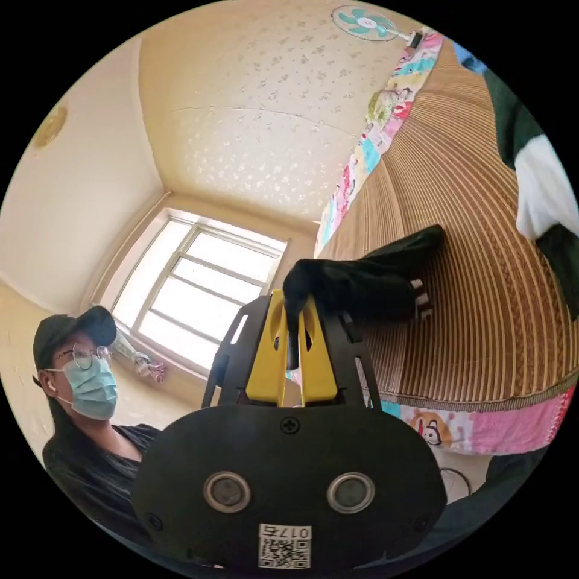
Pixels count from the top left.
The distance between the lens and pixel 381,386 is 24.8 cm.
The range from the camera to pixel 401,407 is 18.9 cm.
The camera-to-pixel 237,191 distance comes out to 194.0 cm.
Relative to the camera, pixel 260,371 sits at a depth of 6.7 cm.
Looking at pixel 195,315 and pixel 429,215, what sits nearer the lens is pixel 429,215.
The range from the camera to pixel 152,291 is 190.7 cm.
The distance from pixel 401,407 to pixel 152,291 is 271.4 cm.
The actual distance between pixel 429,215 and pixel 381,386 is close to 34.2 cm.
